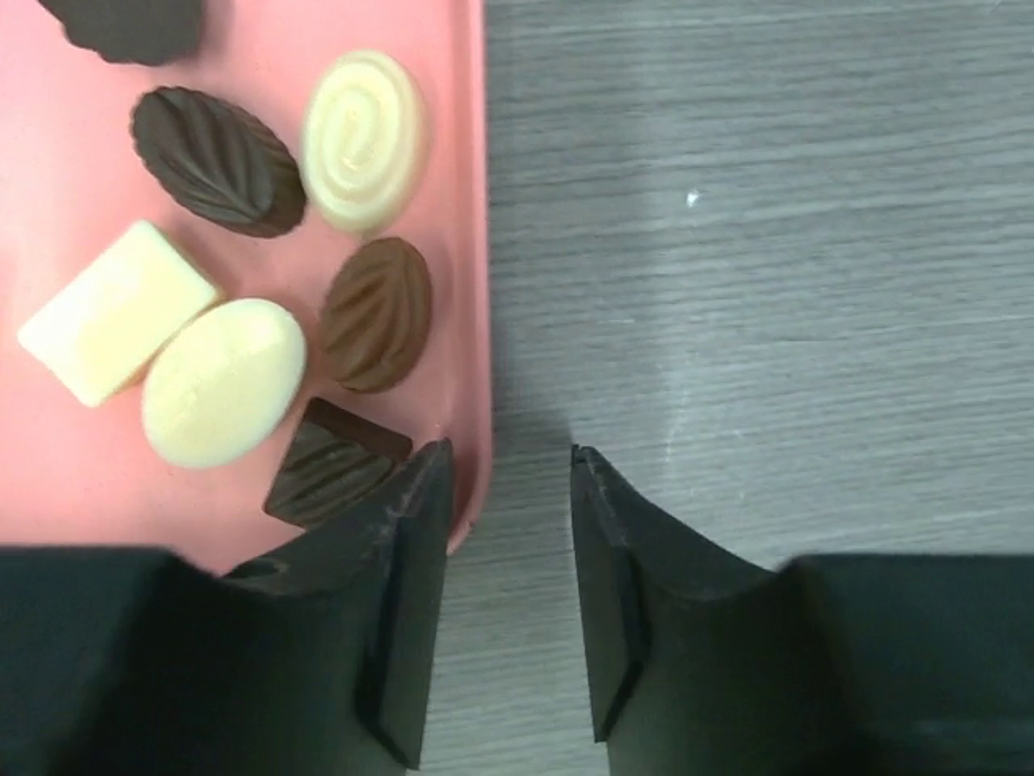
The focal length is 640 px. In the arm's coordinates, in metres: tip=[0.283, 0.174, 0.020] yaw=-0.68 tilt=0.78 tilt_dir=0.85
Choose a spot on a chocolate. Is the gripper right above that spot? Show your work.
Chocolate: at (220, 162)
Where the gripper would land: (506, 457)
Error right in the picture ≈ -0.060 m
Error up in the picture ≈ 0.066 m
Picture right, in the arm's axes = (cos(yaw), sin(yaw)) = (cos(-0.68), sin(-0.68)) = (0.778, -0.629)
Picture up, in the arm's axes = (-sin(yaw), cos(yaw)) = (0.629, 0.778)
Move = error right × picture right + error up × picture up = -0.060 × (0.778, -0.629) + 0.066 × (0.629, 0.778) = (-0.005, 0.089) m
Target = tip + move = (0.283, 0.174) + (-0.005, 0.089) = (0.278, 0.263) m
Length of the move = √((-0.005)² + 0.089²) = 0.089 m
Lined up (within 0.02 m)? 0.089 ≥ 0.02, so no
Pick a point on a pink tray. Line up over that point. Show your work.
Pink tray: at (84, 477)
Where the gripper would land: (506, 457)
Error right in the picture ≈ -0.099 m
Error up in the picture ≈ -0.004 m
Picture right, in the arm's axes = (cos(yaw), sin(yaw)) = (cos(-0.68), sin(-0.68)) = (0.778, -0.629)
Picture up, in the arm's axes = (-sin(yaw), cos(yaw)) = (0.629, 0.778)
Move = error right × picture right + error up × picture up = -0.099 × (0.778, -0.629) + (-0.004) × (0.629, 0.778) = (-0.080, 0.059) m
Target = tip + move = (0.283, 0.174) + (-0.080, 0.059) = (0.203, 0.233) m
Length of the move = √((-0.080)² + 0.059²) = 0.099 m
Lined up already (within 0.02 m)? 0.099 ≥ 0.02, so no
